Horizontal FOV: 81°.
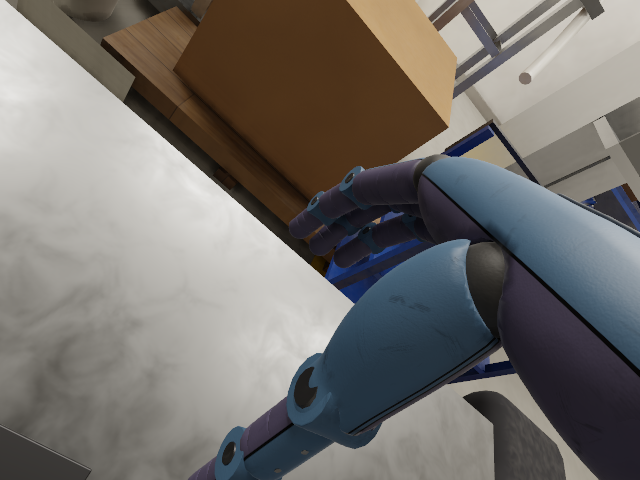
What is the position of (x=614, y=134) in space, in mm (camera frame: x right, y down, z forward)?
(1605, -575, 2050)

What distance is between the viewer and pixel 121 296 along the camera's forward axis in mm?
403

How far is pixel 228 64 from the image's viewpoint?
1486 millimetres

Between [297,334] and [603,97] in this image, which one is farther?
[603,97]

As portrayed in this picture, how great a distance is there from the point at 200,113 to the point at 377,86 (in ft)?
2.447

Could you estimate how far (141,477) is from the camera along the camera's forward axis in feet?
1.154

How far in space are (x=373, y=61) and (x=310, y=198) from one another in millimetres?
702

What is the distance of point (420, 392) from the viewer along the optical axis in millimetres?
91

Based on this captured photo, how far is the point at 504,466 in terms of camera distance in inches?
70.37

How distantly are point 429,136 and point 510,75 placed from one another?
4.517m

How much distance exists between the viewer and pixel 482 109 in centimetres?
534.2

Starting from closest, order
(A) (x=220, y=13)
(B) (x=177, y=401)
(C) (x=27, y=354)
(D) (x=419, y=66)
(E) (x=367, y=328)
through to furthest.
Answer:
(E) (x=367, y=328), (C) (x=27, y=354), (B) (x=177, y=401), (A) (x=220, y=13), (D) (x=419, y=66)

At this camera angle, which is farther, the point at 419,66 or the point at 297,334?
the point at 419,66

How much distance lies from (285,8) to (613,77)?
2269 mm

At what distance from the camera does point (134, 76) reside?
1.425 meters

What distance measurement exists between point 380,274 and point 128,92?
128.0 centimetres

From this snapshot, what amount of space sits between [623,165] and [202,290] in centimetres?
241.5

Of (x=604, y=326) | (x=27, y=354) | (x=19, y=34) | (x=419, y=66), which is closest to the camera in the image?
(x=604, y=326)

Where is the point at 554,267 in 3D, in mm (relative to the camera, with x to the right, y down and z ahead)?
(44, 5, 70)

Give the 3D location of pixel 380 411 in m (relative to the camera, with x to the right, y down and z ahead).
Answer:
(0.015, 0.043, 0.094)

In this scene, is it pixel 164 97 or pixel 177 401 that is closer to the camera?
pixel 177 401

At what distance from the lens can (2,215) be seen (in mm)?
361

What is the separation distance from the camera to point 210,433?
1.337 feet
